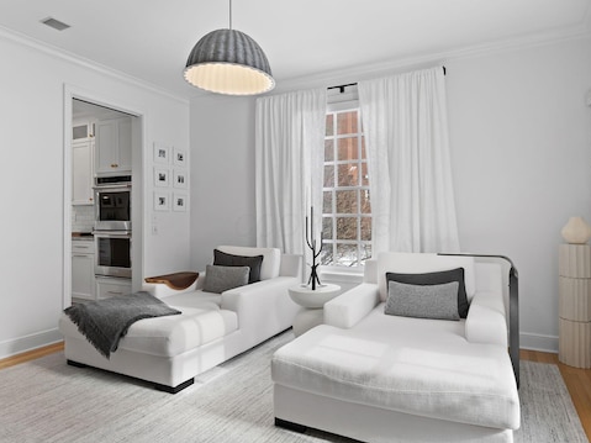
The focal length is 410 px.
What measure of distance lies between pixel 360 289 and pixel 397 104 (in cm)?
191

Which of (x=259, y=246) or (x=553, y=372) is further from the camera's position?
(x=259, y=246)

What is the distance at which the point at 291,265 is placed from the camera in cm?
415

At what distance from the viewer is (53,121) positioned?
3.85 metres

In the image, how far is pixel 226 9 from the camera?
3.02 meters

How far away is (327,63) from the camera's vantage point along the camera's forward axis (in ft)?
13.4

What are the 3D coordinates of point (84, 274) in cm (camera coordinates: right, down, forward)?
(-282, 71, 557)

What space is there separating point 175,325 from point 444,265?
2.00 meters

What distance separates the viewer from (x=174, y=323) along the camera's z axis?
8.90 ft

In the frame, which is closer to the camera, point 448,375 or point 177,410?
point 448,375

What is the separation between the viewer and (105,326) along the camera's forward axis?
2858 millimetres

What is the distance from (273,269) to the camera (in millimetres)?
4025

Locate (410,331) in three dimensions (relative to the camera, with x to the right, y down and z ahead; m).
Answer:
(0.72, 0.69, 2.51)

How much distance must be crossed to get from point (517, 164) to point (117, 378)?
3.65 m

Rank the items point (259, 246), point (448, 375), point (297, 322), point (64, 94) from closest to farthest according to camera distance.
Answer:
1. point (448, 375)
2. point (297, 322)
3. point (64, 94)
4. point (259, 246)

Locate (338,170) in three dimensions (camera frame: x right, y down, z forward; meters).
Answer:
(0.48, -0.56, 4.46)

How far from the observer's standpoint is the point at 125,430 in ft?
7.35

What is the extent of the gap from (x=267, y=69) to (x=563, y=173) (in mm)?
2633

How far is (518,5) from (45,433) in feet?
13.5

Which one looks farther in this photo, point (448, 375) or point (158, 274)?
point (158, 274)

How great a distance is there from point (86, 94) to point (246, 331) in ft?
9.30

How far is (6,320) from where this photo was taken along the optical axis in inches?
138

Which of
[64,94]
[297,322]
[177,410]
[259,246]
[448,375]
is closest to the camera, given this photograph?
[448,375]
